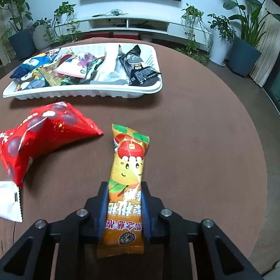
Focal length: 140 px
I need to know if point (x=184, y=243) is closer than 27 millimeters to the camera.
nope
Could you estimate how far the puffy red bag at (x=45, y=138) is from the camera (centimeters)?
11.2 centimeters
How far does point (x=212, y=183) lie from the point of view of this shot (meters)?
0.135 meters
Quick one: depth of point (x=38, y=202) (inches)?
4.1 inches
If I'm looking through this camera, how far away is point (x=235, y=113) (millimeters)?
214 millimeters
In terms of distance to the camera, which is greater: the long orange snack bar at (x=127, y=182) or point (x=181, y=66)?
point (x=181, y=66)
